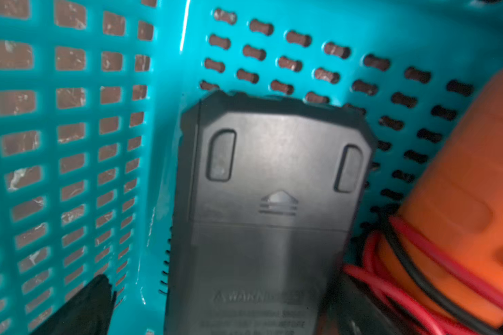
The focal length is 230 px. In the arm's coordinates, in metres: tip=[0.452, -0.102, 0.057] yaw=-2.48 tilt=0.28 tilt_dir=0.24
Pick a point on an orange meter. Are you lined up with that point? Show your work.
Orange meter: at (479, 161)
Where the gripper would land: (222, 282)
Gap right in the image: about 0.070 m
Gap up in the image: about 0.058 m
Image right, in the arm's axes = (cos(yaw), sin(yaw)) = (cos(-2.48), sin(-2.48)) = (-0.789, -0.614)
Image up, in the arm's axes = (-sin(yaw), cos(yaw)) = (0.614, -0.789)
Move = gap right * image right + gap up * image up = 0.070 * (-0.789, -0.614) + 0.058 * (0.614, -0.789) = (-0.020, -0.089) m
Goal = tip + move = (0.452, -0.102) + (-0.020, -0.089) = (0.432, -0.191) m
Distance to move = sqrt((-0.020)^2 + (-0.089)^2) = 0.091 m
Lined up (within 0.02 m)? 0.091 >= 0.02, so no
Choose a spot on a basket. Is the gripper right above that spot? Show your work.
Basket: at (172, 37)
Where the gripper would land: (222, 282)
Gap right in the image: about -0.031 m
Gap up in the image: about 0.090 m
Image right, in the arm's axes = (cos(yaw), sin(yaw)) = (cos(-2.48), sin(-2.48)) = (-0.789, -0.614)
Image up, in the arm's axes = (-sin(yaw), cos(yaw)) = (0.614, -0.789)
Move = gap right * image right + gap up * image up = -0.031 * (-0.789, -0.614) + 0.090 * (0.614, -0.789) = (0.080, -0.052) m
Goal = tip + move = (0.452, -0.102) + (0.080, -0.052) = (0.532, -0.154) m
Distance to move = sqrt(0.080^2 + (-0.052)^2) = 0.095 m
Lined up (within 0.02 m)? 0.095 >= 0.02, so no
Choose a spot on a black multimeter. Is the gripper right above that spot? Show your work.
Black multimeter: at (278, 168)
Where the gripper would land: (222, 282)
Gap right in the image: about 0.019 m
Gap up in the image: about 0.051 m
Image right, in the arm's axes = (cos(yaw), sin(yaw)) = (cos(-2.48), sin(-2.48)) = (-0.789, -0.614)
Image up, in the arm's axes = (-sin(yaw), cos(yaw)) = (0.614, -0.789)
Move = gap right * image right + gap up * image up = 0.019 * (-0.789, -0.614) + 0.051 * (0.614, -0.789) = (0.016, -0.052) m
Goal = tip + move = (0.452, -0.102) + (0.016, -0.052) = (0.468, -0.154) m
Distance to move = sqrt(0.016^2 + (-0.052)^2) = 0.054 m
Lined up (within 0.02 m)? 0.054 >= 0.02, so no
